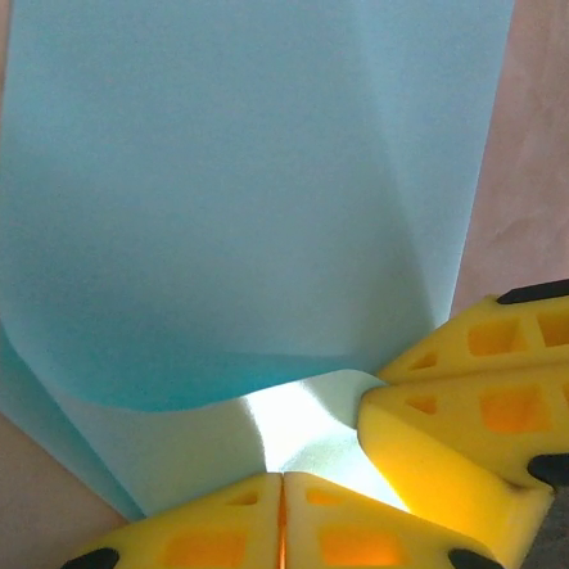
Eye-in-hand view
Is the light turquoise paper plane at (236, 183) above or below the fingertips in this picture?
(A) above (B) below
(A)
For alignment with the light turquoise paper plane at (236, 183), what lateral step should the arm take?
7 mm left.
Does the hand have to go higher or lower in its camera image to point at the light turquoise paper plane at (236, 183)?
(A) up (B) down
(A)
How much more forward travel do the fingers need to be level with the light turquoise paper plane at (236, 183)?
8 mm.
